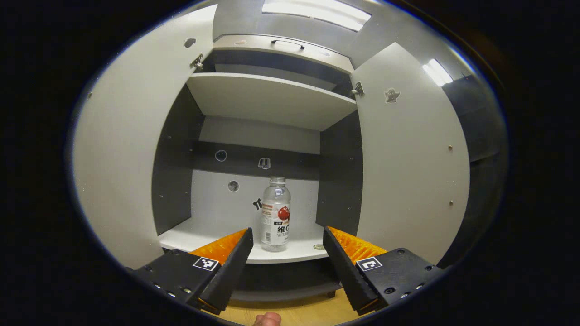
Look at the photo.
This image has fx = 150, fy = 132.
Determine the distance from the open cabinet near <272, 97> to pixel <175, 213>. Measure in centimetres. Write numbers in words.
Forty-five centimetres.

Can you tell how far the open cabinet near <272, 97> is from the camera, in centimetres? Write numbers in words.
Thirty-five centimetres.

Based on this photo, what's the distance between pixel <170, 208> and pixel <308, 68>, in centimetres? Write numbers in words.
Sixty-one centimetres.

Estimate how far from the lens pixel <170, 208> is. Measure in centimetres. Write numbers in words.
Twenty-six centimetres.

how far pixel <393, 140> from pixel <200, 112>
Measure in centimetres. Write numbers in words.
Fifty-five centimetres.

